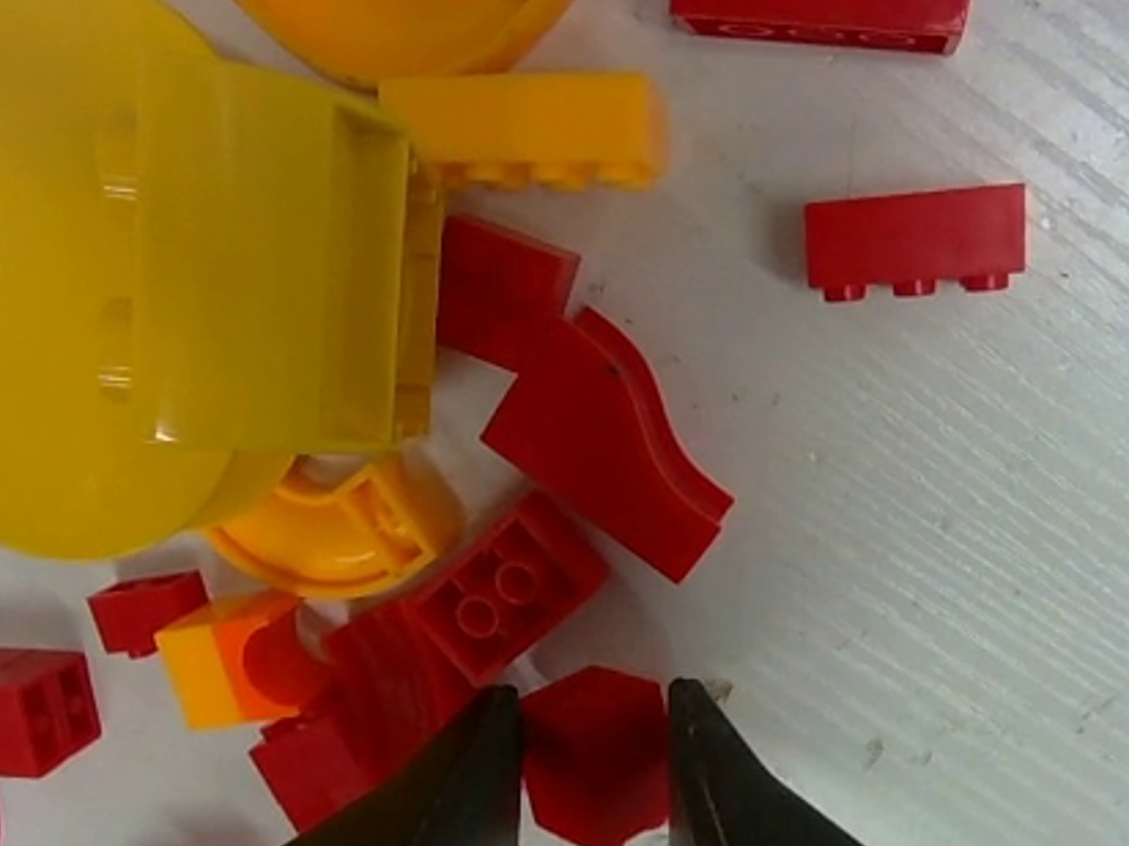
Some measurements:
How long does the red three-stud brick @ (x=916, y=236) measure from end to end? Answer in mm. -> 24 mm
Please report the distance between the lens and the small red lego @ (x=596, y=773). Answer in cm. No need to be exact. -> 15 cm
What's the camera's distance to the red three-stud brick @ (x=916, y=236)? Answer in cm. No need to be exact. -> 12 cm
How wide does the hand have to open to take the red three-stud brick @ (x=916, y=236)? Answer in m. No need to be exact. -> 0.01 m
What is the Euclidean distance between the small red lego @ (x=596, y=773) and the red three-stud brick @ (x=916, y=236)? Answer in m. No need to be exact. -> 0.08 m
